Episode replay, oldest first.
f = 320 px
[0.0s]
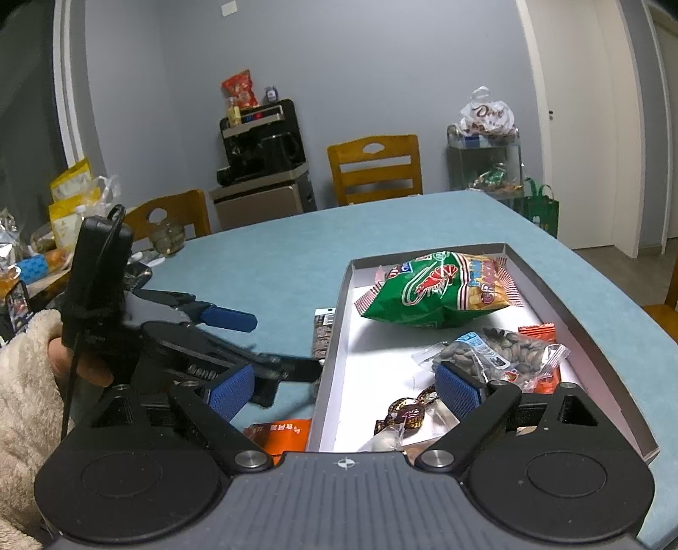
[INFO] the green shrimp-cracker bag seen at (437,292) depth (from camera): 25 cm
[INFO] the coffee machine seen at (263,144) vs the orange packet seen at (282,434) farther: the coffee machine
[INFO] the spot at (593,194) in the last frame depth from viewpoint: 155 cm
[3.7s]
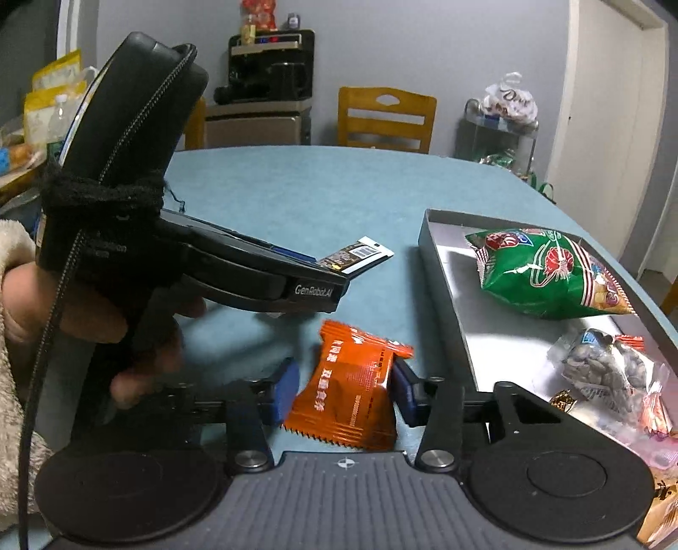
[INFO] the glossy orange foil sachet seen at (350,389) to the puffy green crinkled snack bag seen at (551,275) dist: 15 cm
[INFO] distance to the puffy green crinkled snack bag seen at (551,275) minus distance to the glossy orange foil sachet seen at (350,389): 4 cm
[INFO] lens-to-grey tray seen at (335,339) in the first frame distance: 25 cm
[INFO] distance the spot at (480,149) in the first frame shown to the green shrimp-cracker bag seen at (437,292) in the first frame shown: 143 cm
